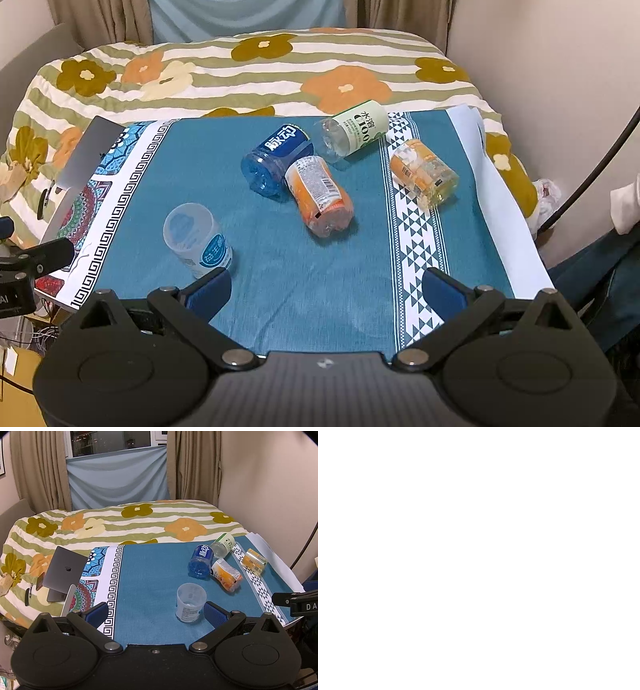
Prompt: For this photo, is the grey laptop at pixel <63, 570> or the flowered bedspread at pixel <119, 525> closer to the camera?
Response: grey laptop

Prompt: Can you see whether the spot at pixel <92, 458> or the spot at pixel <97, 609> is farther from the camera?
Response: spot at pixel <92, 458>

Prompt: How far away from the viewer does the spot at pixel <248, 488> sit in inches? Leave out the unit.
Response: 35.3

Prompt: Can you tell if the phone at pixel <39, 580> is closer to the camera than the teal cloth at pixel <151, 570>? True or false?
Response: false

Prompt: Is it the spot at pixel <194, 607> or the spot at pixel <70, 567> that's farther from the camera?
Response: spot at pixel <70, 567>

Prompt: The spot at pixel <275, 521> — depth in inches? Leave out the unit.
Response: 28.6

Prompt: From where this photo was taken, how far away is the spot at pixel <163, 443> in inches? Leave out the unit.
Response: 44.7

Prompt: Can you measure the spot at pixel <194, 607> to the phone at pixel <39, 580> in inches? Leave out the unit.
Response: 32.8

